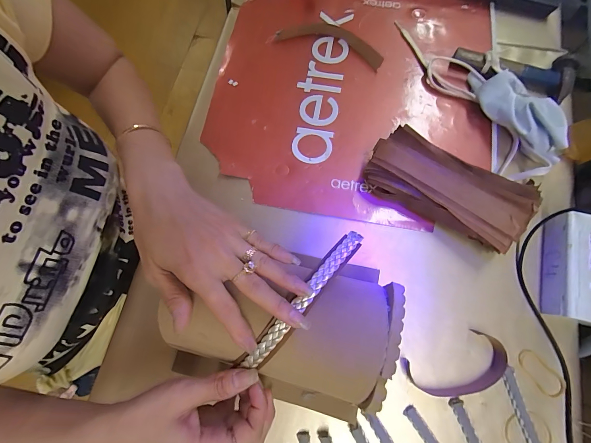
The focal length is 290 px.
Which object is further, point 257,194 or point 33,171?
point 257,194

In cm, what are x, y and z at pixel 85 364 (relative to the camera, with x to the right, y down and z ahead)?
(-26.5, 18.1, 36.5)

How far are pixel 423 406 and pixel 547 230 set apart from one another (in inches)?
9.85

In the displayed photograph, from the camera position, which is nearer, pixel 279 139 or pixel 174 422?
pixel 174 422

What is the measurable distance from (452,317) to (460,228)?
0.106 meters

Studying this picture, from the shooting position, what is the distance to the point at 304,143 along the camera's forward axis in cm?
40.7

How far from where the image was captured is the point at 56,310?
221mm

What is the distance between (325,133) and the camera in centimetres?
41.0

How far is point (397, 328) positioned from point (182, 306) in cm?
17.2

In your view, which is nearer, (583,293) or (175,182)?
(175,182)

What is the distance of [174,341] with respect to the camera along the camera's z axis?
264mm

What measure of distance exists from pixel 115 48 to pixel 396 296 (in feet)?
1.260

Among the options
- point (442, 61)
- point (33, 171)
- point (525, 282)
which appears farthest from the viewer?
point (442, 61)

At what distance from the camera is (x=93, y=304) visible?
0.313 m

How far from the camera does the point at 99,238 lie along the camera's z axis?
0.256 meters

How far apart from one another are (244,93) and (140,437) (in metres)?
0.418

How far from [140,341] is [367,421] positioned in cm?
27.3

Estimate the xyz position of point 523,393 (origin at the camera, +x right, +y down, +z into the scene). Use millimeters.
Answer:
(247, 187, 314)

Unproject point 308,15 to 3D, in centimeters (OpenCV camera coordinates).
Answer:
(2.0, -33.3, 46.9)

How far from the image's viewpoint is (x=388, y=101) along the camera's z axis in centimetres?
42.0

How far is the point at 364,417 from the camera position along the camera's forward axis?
314 mm

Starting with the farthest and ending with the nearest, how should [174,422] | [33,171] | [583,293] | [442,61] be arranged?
[442,61] → [583,293] → [174,422] → [33,171]

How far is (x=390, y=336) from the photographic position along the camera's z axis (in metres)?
0.233
